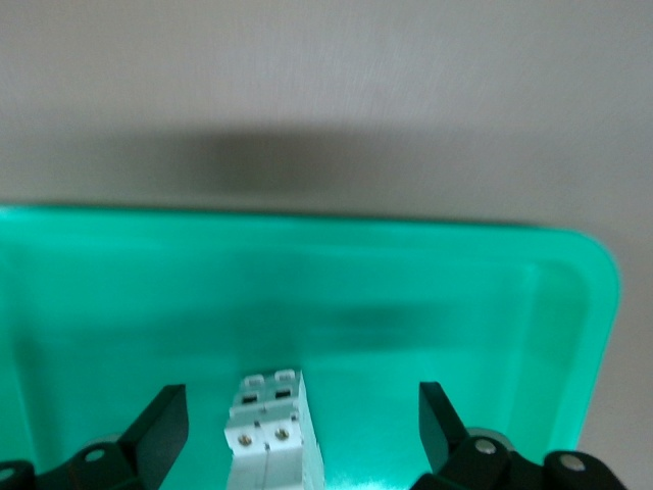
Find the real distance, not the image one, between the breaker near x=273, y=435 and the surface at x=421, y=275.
Roughly 10.8 cm

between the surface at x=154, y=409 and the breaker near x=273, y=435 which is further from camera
The breaker near x=273, y=435

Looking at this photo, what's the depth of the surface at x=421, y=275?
Roughly 20.8 cm

